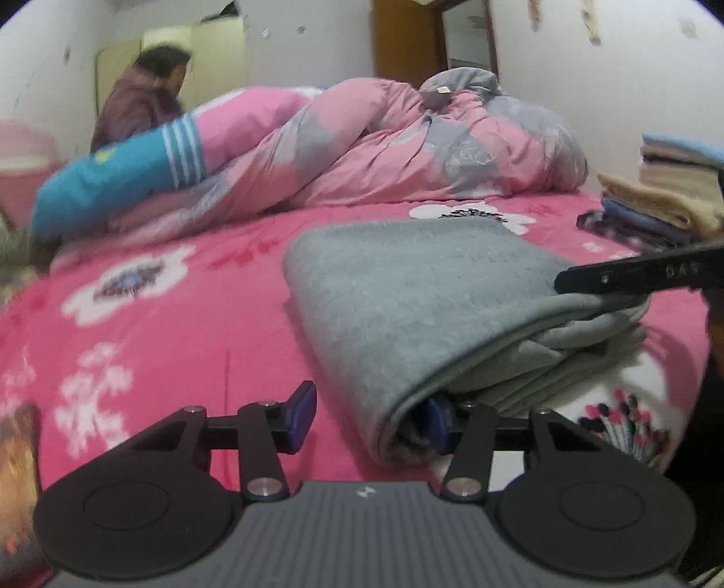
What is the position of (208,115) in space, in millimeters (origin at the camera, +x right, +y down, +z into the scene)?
(-348, -430, 599)

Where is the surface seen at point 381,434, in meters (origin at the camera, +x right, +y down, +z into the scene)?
(0.007, 0.050, 0.128)

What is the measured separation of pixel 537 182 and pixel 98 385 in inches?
38.16

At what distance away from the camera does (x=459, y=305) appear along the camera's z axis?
0.170 meters

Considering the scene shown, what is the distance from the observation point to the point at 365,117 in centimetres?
78.7

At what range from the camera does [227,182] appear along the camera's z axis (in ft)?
1.957

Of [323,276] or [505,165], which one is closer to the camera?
[323,276]

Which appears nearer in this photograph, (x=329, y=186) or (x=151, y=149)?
(x=151, y=149)

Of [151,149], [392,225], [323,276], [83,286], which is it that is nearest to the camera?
[323,276]

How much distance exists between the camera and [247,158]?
0.615 meters

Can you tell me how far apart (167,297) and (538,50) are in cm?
243.0

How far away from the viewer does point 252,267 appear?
43.2 cm

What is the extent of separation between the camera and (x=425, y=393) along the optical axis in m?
0.122

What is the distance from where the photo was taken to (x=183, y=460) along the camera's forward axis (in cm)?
6.0

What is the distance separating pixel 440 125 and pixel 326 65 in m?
2.132

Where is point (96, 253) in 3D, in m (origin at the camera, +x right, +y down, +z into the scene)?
(-0.584, -0.121, 0.551)

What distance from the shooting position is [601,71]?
114.5 centimetres

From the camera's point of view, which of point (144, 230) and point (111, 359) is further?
point (144, 230)

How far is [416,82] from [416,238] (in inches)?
113.01

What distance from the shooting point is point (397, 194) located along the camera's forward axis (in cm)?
70.3

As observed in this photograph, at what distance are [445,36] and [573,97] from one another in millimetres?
1712

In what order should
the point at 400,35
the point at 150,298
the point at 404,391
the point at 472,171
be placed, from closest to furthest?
the point at 404,391, the point at 150,298, the point at 472,171, the point at 400,35

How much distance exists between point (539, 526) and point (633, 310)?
18.4 cm
